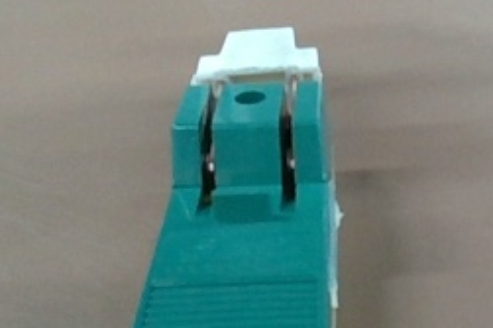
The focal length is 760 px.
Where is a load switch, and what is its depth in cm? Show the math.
Location: (238, 275)
Edges: (158, 244), (337, 242)
Apparent span = sqrt((337 - 158)^2 + (244 - 242)^2) = 179 px
True span: about 4.4 cm
Depth = focal length * true span / apparent span = 760 * 4.4 / 179 = 18.7 cm
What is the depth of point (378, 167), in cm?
27.8
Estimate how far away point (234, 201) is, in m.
0.196
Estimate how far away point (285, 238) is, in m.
0.189
